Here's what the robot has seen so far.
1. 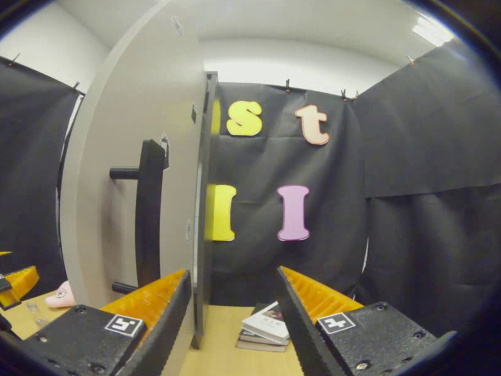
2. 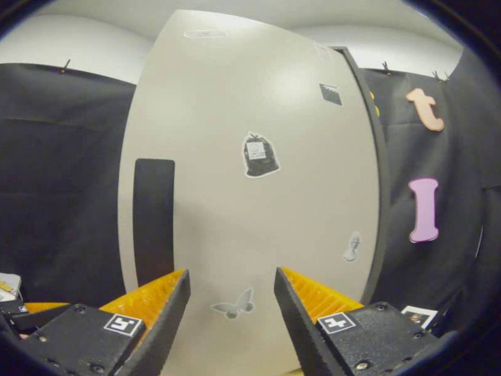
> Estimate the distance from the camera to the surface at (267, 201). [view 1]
roughly 89.9 cm
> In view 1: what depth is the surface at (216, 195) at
roughly 89.2 cm
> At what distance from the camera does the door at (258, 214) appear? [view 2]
roughly 21.4 cm
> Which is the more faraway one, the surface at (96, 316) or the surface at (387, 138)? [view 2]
the surface at (387, 138)
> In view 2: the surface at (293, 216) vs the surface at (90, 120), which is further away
the surface at (90, 120)
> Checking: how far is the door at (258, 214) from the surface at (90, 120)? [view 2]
roughly 86.3 cm
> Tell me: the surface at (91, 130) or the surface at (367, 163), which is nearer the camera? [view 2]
the surface at (367, 163)
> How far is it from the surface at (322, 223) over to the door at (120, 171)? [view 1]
roughly 88.1 cm
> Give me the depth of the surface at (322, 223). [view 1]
roughly 87.4 cm
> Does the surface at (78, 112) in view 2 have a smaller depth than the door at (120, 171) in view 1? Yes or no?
no
